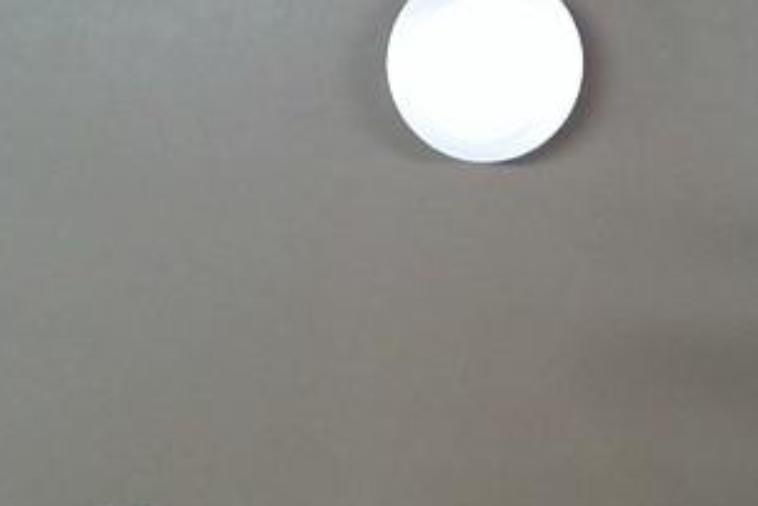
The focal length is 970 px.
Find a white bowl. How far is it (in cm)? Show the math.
Location: (484, 48)
Edge pixels: (386, 63), (581, 63)
Size in the image = 581 - 386 = 195 px
Physical size: about 12.3 cm
Depth = focal length * physical size / size in the image = 970 * 12.3 / 195 = 61.2 cm
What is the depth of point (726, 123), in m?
0.636
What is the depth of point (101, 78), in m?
0.639
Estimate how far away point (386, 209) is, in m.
0.648
